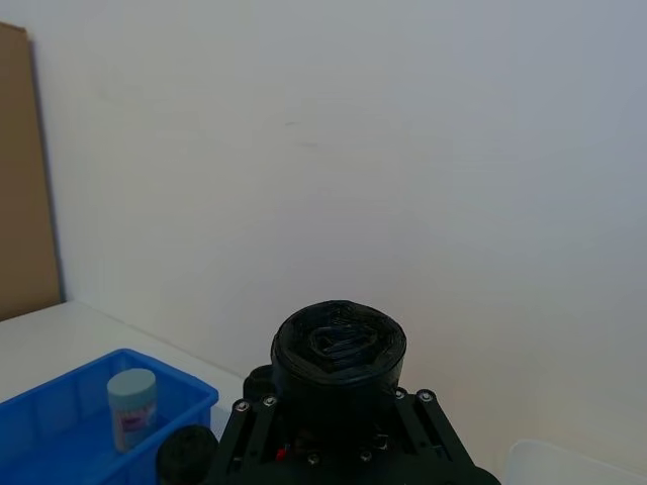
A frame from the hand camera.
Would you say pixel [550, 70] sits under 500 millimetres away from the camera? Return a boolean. True
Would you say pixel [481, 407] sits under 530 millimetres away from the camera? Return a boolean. True
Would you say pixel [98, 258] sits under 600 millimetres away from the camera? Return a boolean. False
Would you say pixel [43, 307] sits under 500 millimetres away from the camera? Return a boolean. False
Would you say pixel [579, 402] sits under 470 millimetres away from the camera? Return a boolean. True
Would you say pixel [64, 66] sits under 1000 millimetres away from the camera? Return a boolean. True
